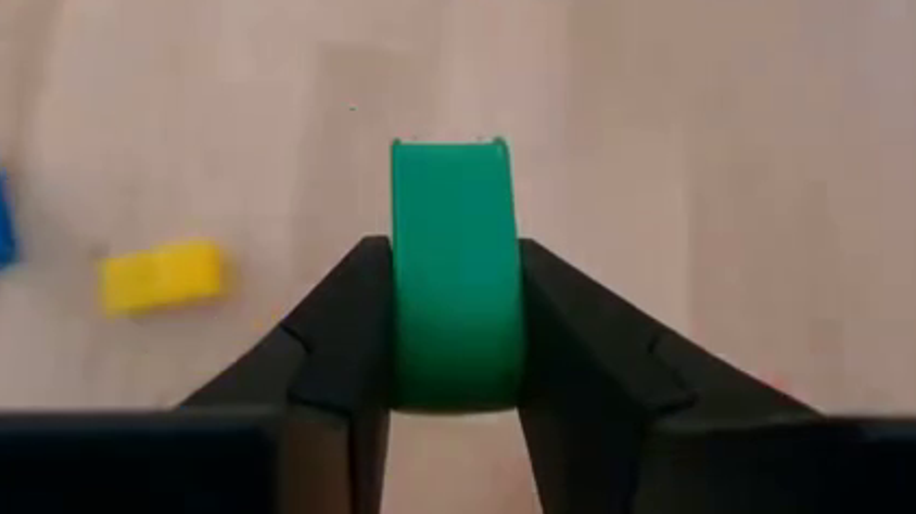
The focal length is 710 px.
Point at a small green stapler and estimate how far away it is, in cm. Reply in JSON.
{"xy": [456, 267], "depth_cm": 9.2}
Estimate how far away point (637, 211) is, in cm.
25.2
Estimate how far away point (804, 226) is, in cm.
25.6
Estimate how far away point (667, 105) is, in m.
0.262
